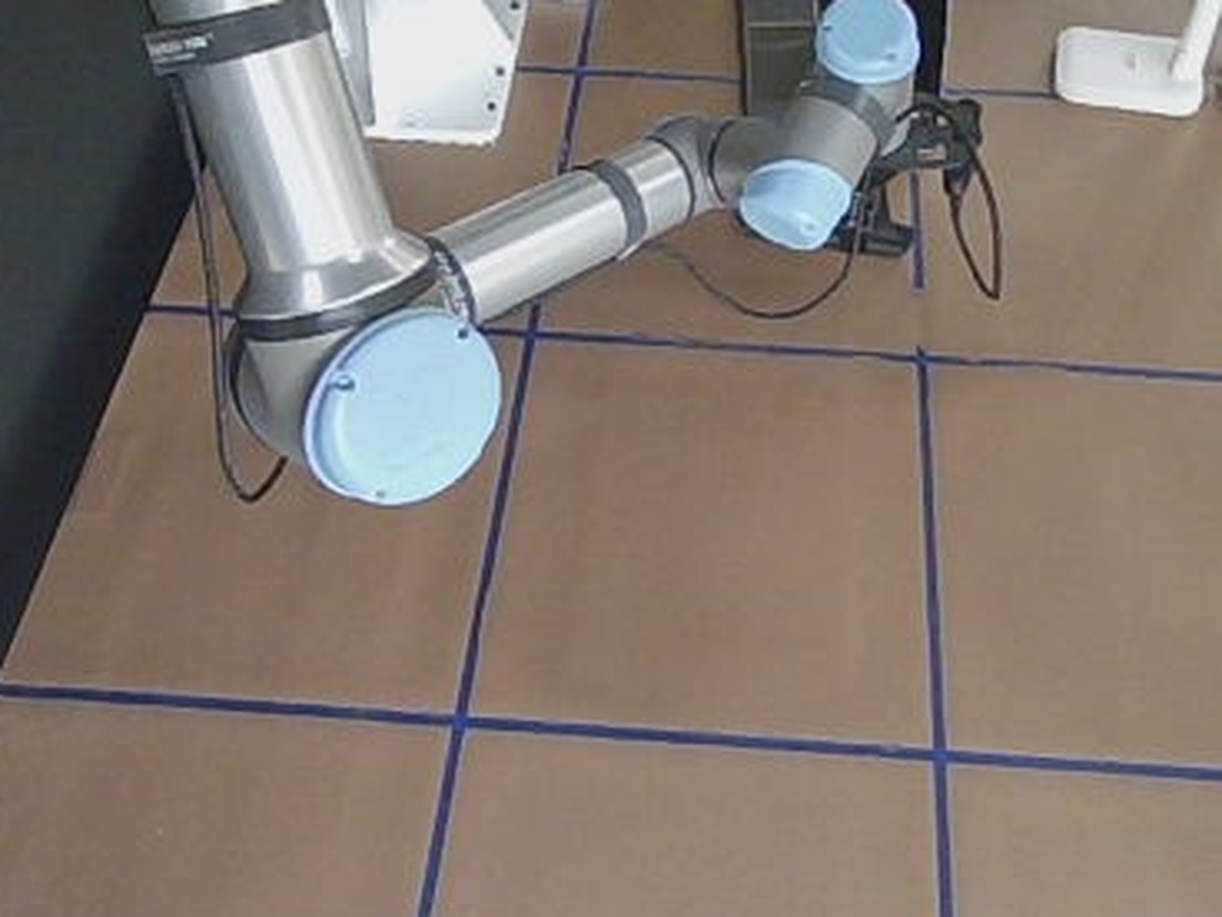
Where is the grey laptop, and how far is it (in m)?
(778, 28), 1.509 m
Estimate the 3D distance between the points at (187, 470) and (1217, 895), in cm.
96.0
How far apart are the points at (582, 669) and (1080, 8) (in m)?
1.06
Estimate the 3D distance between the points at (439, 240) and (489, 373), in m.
0.20
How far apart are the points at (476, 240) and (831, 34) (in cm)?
30.6
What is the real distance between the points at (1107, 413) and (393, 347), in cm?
78.3
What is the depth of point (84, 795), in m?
0.99
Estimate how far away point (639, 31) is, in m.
1.53
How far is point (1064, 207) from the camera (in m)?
1.36
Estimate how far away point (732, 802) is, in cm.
98.7
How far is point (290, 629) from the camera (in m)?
1.07
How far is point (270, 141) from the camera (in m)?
0.64
